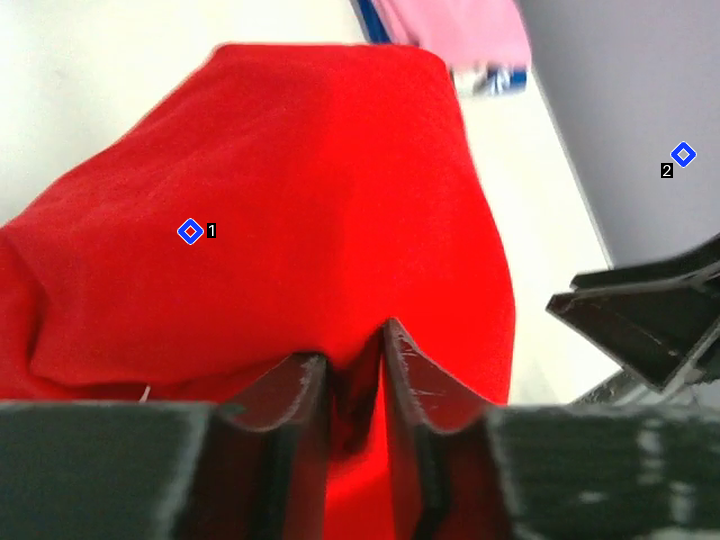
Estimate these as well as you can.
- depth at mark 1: 13.3 cm
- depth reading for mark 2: 63.1 cm
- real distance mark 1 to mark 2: 73.5 cm
